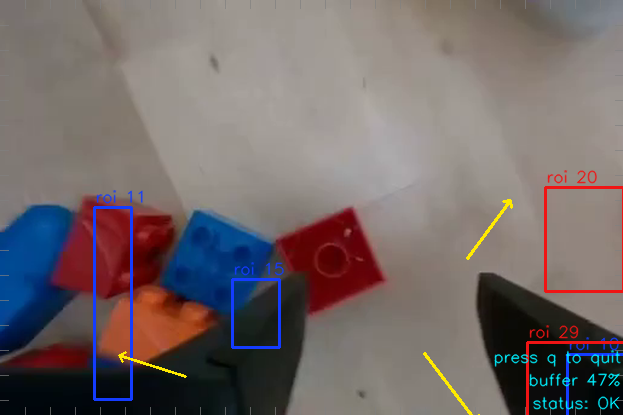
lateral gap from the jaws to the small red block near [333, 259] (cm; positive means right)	-2
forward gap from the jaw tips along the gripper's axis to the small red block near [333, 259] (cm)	4
